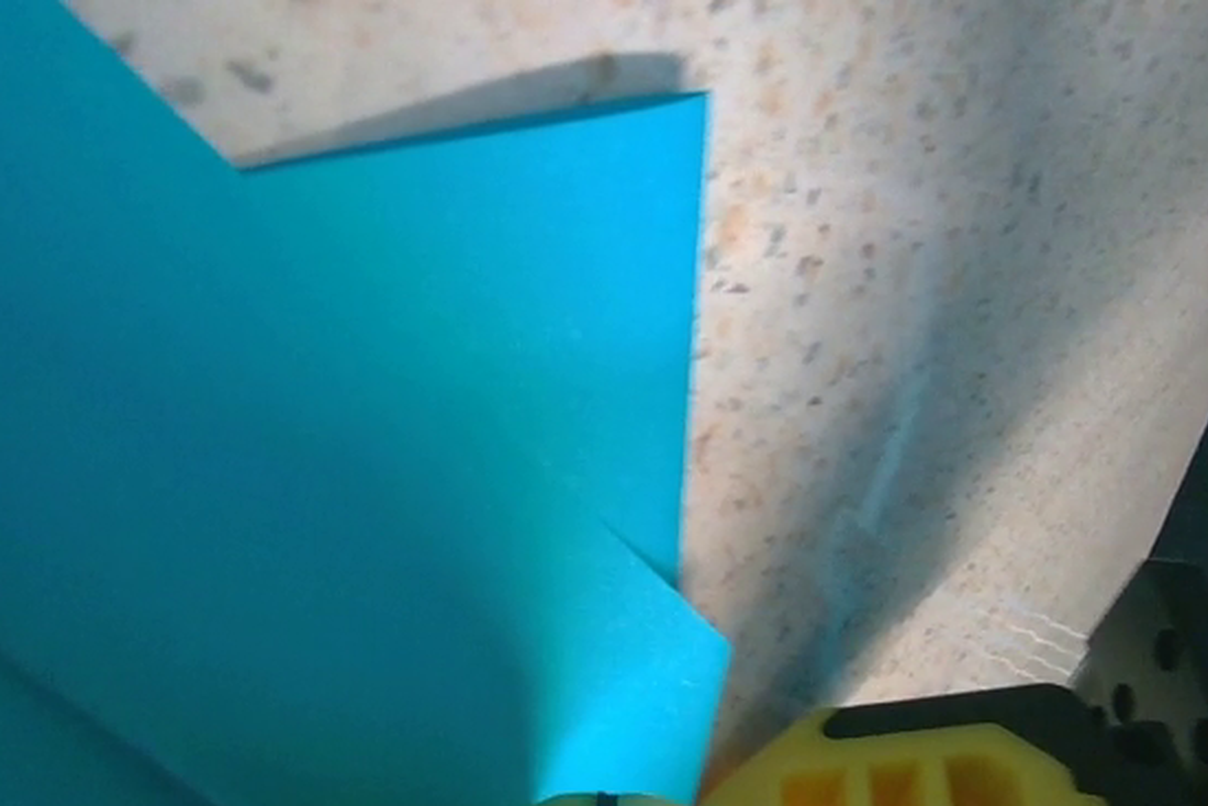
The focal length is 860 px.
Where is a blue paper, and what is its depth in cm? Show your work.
Pixel: (192, 484)
Opposite edges: (60, 695), (392, 291)
Size in pixels = sqrt((392 - 60)**2 + (695 - 291)**2) = 523 px
Physical size ~ 3.4 cm
Distance from the camera = focal length * physical size / size in pixels = 860 * 3.4 / 523 = 5.6 cm
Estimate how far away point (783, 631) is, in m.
0.14
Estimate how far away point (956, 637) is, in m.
0.23
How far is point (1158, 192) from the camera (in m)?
0.21
